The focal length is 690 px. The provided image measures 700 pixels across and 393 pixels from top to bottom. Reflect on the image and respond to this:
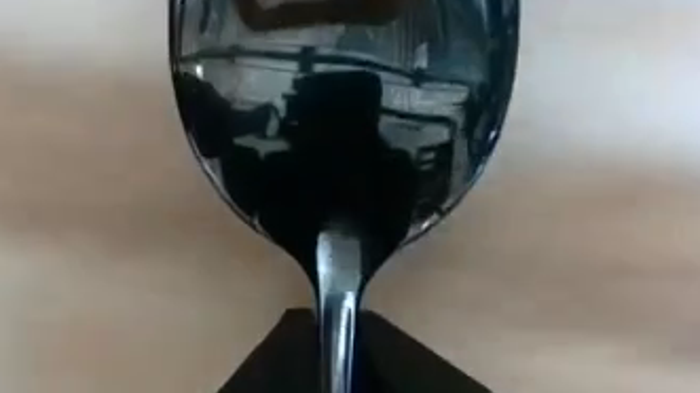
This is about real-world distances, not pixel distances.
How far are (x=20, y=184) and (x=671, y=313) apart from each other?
0.355ft

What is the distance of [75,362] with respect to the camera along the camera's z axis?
0.111 metres

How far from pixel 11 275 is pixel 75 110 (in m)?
0.030

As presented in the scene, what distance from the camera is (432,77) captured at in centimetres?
9.2

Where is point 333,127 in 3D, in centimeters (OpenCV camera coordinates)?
(-0.3, -0.9, 9.1)

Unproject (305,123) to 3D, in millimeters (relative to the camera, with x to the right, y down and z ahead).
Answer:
(-6, -10, 91)

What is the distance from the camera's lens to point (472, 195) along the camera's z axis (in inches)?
4.38

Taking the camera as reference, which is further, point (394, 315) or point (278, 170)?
point (394, 315)

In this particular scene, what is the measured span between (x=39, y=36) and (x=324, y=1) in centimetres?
4.6

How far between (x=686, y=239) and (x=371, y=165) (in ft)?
0.187

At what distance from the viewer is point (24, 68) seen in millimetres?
102

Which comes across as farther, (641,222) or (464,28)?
(641,222)

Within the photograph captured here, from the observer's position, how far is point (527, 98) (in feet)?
0.360

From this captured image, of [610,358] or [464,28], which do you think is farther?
[610,358]

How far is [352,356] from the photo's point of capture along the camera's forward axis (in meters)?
0.091

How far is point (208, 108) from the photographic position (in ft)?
0.301

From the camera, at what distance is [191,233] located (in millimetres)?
109

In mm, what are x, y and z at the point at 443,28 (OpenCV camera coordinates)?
(12, -22, 91)

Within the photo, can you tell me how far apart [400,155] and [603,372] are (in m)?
0.056

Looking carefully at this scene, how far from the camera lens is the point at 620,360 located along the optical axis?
11.9 cm

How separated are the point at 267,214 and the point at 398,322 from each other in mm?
33
